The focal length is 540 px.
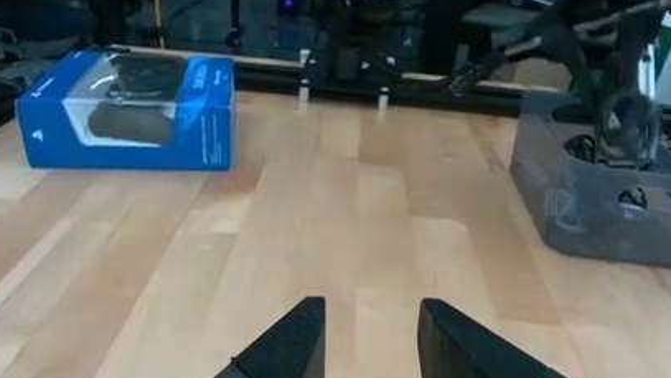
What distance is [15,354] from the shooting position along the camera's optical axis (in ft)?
0.96

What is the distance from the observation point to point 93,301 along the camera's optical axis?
0.34 meters

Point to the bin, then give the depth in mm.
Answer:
[617, 200], 408 mm

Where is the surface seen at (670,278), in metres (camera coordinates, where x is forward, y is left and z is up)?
(0.425, -0.268, -0.072)

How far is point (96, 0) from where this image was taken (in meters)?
2.05

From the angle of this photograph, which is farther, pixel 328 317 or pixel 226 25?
pixel 226 25

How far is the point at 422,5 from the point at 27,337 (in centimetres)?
97.4

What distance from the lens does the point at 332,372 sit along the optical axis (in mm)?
302

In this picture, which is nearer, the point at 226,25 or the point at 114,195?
the point at 114,195

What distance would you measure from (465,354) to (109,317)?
11.85 inches

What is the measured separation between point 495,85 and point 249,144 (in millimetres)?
402

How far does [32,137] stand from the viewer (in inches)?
18.85

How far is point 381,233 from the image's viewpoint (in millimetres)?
446

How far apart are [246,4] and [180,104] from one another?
3493 mm

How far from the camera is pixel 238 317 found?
0.34 m

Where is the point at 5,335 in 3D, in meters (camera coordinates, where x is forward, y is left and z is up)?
(0.304, 0.195, -0.087)

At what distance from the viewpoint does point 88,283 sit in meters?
0.35
